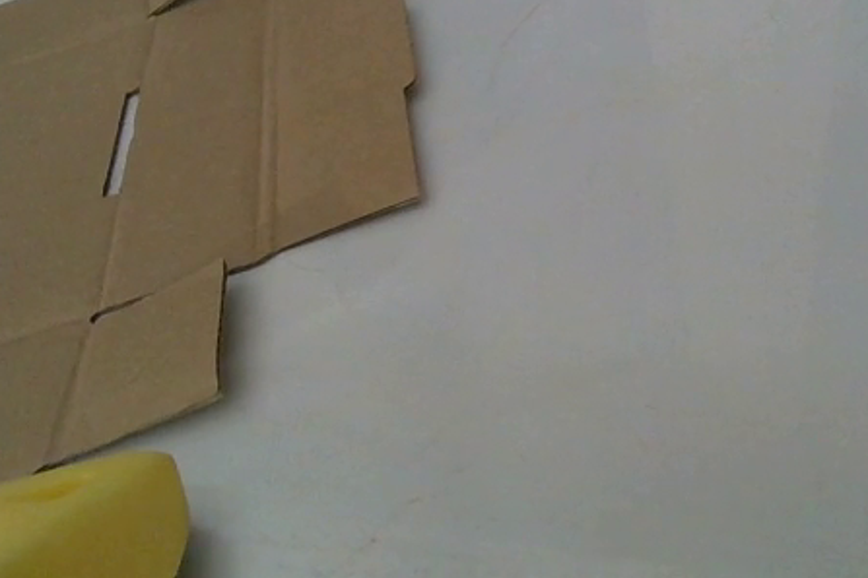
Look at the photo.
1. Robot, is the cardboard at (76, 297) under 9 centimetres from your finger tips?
no
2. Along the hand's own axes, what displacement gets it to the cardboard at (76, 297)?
14.6 centimetres left / 5.2 centimetres down / 12.4 centimetres forward
